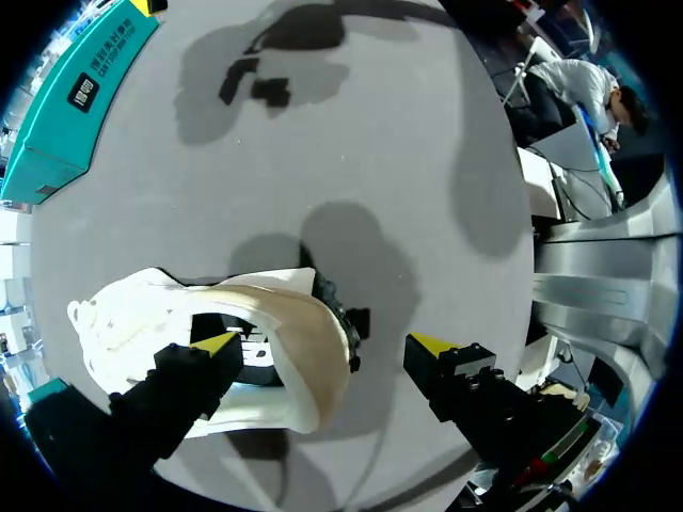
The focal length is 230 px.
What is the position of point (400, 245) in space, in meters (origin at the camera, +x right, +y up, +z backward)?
(0.059, 0.008, -0.194)

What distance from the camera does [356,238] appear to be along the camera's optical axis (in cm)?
19.0

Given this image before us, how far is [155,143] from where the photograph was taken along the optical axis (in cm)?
16.9

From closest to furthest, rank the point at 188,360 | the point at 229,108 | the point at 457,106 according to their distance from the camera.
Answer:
the point at 188,360, the point at 229,108, the point at 457,106

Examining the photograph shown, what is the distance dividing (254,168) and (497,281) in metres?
0.278

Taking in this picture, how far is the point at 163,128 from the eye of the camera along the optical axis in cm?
17.0

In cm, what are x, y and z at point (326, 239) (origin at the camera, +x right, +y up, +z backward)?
(-0.7, 1.3, -18.8)

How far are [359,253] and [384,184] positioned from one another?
2.64 inches

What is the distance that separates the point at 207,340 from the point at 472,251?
23.4cm

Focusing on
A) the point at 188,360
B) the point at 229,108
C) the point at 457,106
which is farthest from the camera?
the point at 457,106

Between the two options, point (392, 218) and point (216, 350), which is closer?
point (216, 350)

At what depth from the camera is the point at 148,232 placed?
0.170 metres

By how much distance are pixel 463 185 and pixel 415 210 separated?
70 millimetres

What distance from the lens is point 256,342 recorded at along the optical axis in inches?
5.72

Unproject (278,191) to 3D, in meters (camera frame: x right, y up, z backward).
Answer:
(-0.048, 0.055, -0.184)

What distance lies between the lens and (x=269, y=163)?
183 millimetres

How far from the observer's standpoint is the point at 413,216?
0.196 metres

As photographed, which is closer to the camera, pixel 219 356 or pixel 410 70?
pixel 219 356

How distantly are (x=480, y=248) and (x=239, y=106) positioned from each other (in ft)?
0.956

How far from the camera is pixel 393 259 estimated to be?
0.635 feet

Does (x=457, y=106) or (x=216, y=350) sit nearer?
(x=216, y=350)

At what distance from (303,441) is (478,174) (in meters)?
0.354

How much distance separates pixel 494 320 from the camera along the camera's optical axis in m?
0.206
